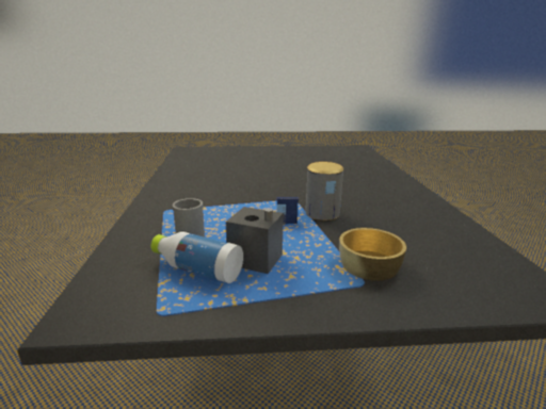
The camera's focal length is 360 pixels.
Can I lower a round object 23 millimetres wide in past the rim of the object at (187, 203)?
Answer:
Yes
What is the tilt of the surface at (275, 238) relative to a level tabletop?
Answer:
About 90 degrees
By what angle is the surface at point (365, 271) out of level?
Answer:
About 79 degrees
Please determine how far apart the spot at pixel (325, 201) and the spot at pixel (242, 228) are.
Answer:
About 241 millimetres
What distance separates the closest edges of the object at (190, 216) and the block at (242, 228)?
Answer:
About 84 millimetres
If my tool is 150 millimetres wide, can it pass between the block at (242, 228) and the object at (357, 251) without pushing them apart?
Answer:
No
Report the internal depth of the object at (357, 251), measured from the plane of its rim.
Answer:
About 39 millimetres
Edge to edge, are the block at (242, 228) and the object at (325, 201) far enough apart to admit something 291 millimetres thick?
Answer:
No
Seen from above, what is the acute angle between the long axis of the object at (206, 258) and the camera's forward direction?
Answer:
About 65 degrees
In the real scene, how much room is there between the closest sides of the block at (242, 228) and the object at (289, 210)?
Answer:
About 111 millimetres
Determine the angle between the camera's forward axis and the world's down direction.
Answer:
About 68 degrees
